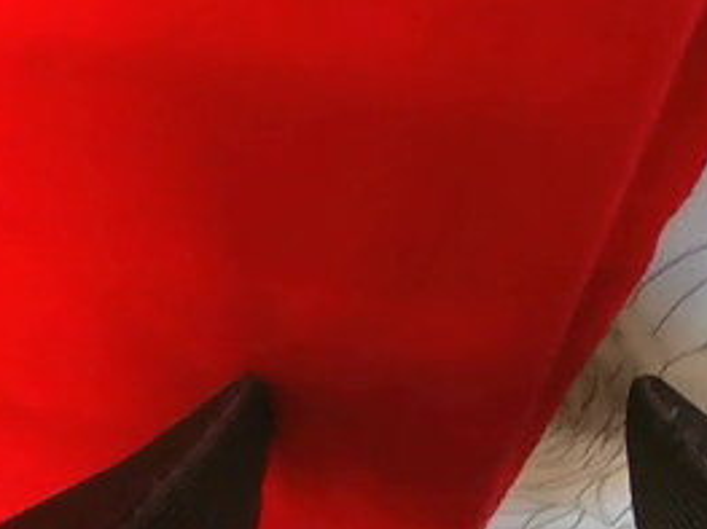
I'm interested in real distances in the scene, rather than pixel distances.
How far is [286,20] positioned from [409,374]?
4.9 centimetres

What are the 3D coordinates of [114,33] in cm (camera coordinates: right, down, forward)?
(-2.9, -2.8, 13.2)

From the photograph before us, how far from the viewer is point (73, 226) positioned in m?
0.146

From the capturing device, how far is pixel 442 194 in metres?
0.128

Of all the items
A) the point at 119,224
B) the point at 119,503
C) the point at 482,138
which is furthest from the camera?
the point at 119,224

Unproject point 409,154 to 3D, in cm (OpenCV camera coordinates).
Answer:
(0.7, -1.3, 12.7)

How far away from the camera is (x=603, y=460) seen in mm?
156

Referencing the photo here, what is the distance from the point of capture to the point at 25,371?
0.160 metres

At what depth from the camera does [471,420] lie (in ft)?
0.470

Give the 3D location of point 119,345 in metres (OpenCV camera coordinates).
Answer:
(-0.033, 0.011, 0.153)

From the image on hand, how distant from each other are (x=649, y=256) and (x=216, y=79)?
58 mm

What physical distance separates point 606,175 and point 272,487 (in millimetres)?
70

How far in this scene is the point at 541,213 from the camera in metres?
0.126

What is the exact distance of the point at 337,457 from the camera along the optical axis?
0.500 feet

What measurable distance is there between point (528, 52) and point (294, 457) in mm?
70

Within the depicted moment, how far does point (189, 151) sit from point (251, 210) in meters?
0.011

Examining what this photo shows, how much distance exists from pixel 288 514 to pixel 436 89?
0.071 meters

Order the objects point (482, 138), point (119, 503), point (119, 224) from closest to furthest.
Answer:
point (119, 503), point (482, 138), point (119, 224)

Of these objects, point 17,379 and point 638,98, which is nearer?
point 638,98

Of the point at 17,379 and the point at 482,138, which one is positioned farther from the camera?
the point at 17,379

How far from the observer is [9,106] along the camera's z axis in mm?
141

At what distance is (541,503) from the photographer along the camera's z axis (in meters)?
0.163

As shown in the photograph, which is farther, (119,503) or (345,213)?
(345,213)
